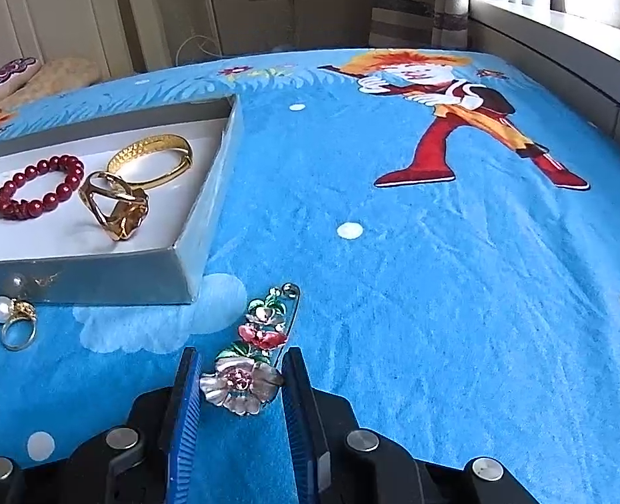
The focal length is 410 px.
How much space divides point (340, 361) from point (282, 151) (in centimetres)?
16.6

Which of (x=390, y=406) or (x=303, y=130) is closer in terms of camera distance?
(x=390, y=406)

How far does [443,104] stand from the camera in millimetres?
321

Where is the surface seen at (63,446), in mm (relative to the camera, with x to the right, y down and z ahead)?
(-87, 71, 117)

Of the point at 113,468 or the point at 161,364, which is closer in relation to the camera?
the point at 113,468

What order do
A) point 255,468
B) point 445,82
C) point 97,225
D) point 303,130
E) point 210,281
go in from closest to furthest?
point 255,468
point 210,281
point 97,225
point 303,130
point 445,82

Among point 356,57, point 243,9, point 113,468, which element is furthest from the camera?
point 243,9

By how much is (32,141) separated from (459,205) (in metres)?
0.334

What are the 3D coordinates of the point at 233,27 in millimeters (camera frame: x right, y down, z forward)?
(-200, -653, 1051)

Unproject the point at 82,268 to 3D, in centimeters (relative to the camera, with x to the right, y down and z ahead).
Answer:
(-9.4, 0.6, 15.2)

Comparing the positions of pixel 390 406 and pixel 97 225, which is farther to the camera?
pixel 97 225

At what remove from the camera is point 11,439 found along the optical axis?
116 millimetres

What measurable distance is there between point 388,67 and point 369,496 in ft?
1.417

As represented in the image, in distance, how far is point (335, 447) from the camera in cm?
8.1

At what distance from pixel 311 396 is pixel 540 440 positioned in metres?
0.086

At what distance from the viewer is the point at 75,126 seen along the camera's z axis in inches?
11.15

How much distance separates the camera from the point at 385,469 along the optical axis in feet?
0.232

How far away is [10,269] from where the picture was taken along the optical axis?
152 millimetres

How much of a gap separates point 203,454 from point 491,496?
3.62 inches

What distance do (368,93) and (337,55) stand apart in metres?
0.142

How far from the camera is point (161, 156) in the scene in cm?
27.3

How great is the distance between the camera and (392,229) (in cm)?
20.0

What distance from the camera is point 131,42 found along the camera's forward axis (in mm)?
1045
